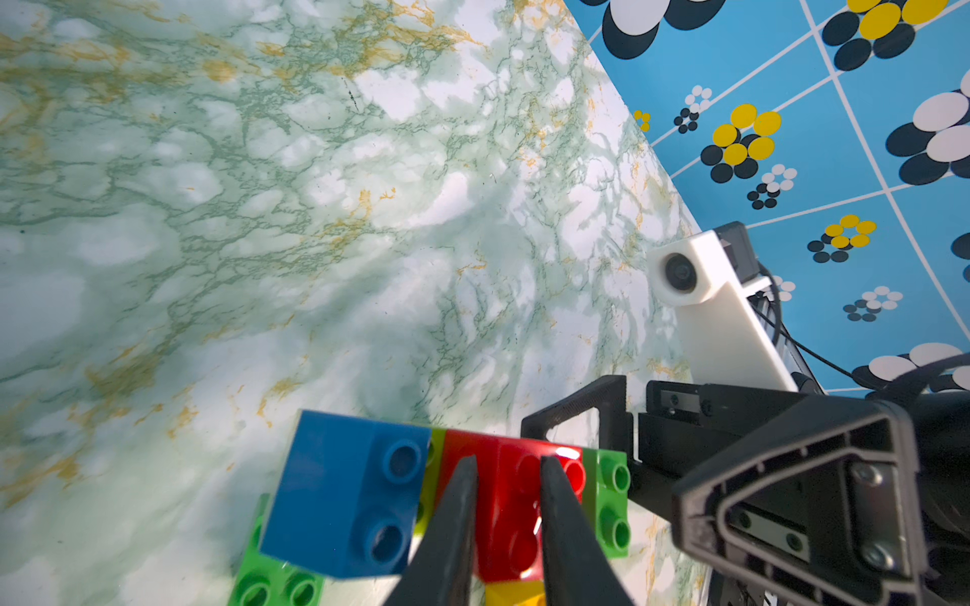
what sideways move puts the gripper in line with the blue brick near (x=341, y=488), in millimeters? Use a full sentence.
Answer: Taken left-right from the claw, the blue brick near (x=341, y=488) is located 39 millimeters left.
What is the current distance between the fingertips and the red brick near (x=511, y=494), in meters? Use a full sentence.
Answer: The red brick near (x=511, y=494) is located 0.005 meters from the end effector's fingertips.
